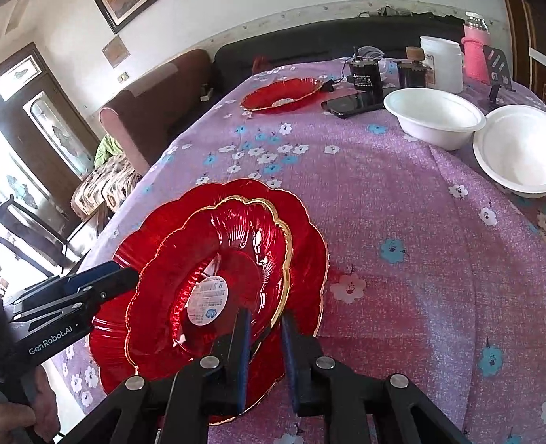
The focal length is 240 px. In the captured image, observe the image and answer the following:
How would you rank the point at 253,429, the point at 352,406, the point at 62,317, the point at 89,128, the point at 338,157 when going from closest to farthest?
the point at 352,406 → the point at 62,317 → the point at 253,429 → the point at 338,157 → the point at 89,128

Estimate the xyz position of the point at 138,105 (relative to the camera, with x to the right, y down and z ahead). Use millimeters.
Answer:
(-742, -690, 1113)

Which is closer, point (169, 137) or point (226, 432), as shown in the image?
point (226, 432)

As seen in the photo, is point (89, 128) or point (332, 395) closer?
point (332, 395)

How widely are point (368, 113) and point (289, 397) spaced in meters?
0.363

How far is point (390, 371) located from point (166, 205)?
23.8 cm

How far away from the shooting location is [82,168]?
239.6 cm

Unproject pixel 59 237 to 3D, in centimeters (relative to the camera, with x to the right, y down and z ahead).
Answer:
(-131.8, 4.2, 107.2)

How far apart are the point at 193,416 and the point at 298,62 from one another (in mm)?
1629

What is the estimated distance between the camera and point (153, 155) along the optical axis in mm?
1300

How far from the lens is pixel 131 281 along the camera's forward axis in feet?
0.543

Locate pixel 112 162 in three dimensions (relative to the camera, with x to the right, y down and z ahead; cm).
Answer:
(-158.1, -65.0, 199.7)

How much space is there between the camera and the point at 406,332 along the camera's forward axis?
0.128 meters

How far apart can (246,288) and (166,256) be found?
8.4cm

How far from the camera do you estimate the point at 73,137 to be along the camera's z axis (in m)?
2.211

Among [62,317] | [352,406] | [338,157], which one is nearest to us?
[352,406]

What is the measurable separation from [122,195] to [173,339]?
1.763 metres

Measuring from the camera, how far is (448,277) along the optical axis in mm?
143

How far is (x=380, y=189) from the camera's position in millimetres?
219

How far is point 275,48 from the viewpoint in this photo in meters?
1.289

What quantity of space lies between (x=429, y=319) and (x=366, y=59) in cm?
45.2

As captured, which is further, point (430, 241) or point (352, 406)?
point (430, 241)

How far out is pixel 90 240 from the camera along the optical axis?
3.269 feet
